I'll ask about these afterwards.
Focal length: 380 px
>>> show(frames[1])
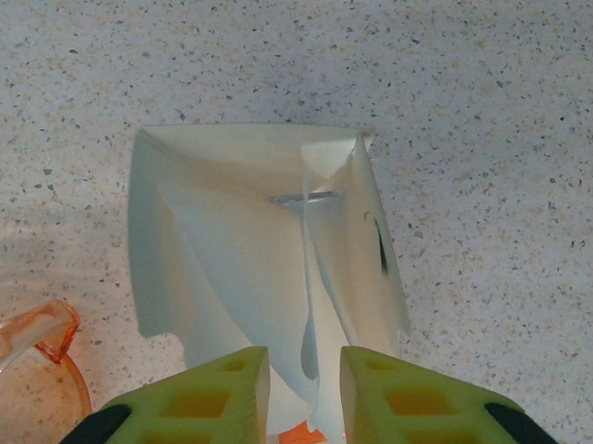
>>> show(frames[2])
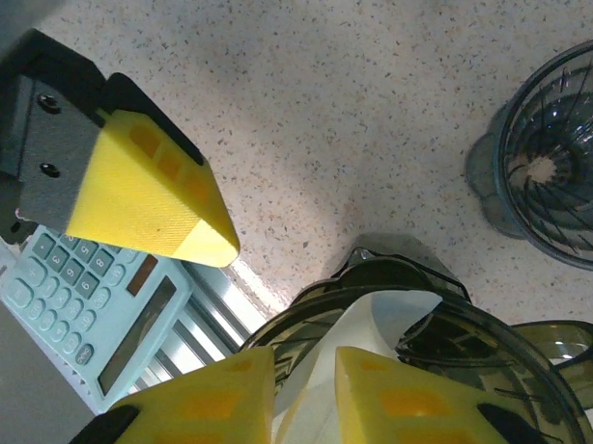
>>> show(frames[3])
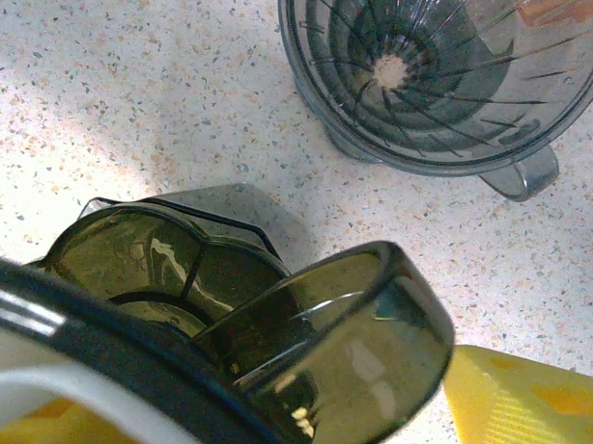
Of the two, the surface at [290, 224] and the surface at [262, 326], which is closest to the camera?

the surface at [262, 326]

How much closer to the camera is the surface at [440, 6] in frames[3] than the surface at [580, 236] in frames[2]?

3.3 cm

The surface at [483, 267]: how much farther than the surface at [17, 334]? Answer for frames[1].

approximately 8.0 cm

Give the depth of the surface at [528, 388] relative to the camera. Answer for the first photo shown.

approximately 21.0 cm

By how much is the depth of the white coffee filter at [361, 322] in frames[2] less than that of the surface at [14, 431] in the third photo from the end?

9.7 cm

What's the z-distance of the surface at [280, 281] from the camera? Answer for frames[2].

approximately 28.3 cm

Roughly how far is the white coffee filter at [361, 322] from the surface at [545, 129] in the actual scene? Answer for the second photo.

approximately 19.4 cm

